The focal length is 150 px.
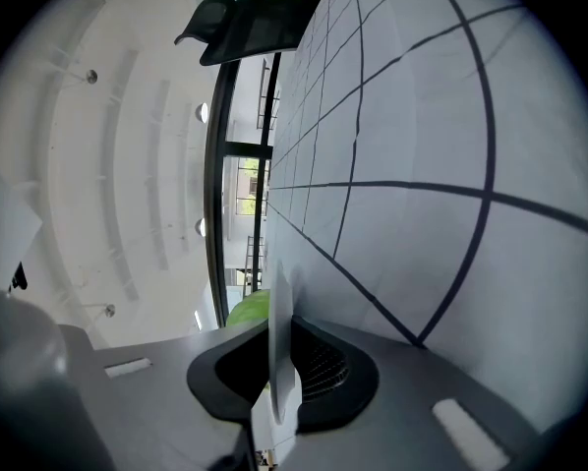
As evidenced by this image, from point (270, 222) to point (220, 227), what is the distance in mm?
353

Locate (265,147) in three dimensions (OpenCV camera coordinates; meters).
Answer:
(-0.117, -0.380, 0.579)

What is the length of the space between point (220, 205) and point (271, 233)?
0.368 meters

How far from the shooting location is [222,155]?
0.540 meters

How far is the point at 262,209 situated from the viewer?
0.680 meters

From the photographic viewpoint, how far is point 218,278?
68.2 cm

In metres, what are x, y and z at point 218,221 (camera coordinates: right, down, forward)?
(-0.336, -0.064, 0.619)

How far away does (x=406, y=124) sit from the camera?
0.045 m

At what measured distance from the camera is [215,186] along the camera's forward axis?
56.5cm

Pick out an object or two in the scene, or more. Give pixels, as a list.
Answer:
- vegetable [249, 307]

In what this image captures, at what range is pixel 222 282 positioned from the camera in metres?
0.707

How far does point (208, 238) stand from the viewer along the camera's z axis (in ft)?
2.023

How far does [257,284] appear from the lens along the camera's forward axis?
764 millimetres
